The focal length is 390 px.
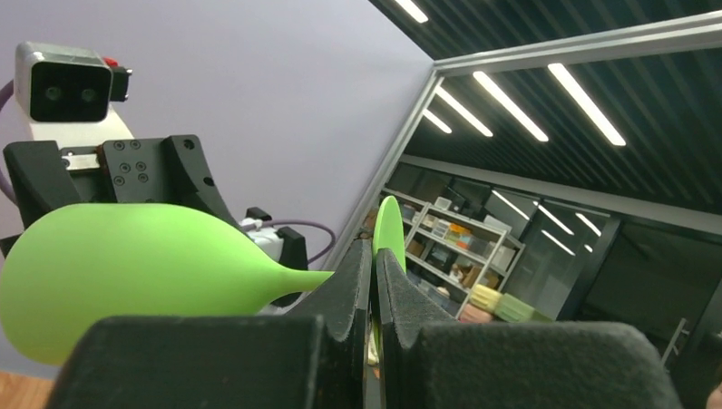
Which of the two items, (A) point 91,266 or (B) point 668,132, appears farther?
(B) point 668,132

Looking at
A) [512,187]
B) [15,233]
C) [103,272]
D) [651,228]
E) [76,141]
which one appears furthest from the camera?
[512,187]

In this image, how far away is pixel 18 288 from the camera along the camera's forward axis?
0.548ft

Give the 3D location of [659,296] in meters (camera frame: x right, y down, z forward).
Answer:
(2.846, 0.872, 3.591)

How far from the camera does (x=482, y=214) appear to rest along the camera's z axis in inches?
200.60

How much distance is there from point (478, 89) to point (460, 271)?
2.139 metres

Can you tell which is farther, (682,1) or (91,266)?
(682,1)

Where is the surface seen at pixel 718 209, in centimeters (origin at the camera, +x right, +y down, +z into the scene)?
(307.9, 3.9, 322.2)

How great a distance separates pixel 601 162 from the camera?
3622mm

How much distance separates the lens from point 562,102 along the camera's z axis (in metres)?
3.085

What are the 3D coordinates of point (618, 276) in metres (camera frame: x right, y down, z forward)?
(2.647, 0.737, 3.906)

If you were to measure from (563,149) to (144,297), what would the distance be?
424.5cm

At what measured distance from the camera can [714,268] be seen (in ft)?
11.148

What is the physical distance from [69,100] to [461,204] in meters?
5.363

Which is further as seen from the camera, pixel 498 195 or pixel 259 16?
pixel 498 195

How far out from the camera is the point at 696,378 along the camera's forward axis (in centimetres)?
312.1

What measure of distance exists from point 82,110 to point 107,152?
1.25 inches

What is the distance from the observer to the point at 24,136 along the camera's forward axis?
651mm

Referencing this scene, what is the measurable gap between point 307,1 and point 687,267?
4336 millimetres

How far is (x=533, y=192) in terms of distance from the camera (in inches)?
187.25

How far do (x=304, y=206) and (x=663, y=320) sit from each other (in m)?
4.062

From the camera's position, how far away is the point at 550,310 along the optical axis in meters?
4.064

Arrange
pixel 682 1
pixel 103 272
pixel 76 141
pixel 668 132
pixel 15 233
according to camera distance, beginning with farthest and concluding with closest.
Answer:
pixel 668 132, pixel 682 1, pixel 15 233, pixel 76 141, pixel 103 272
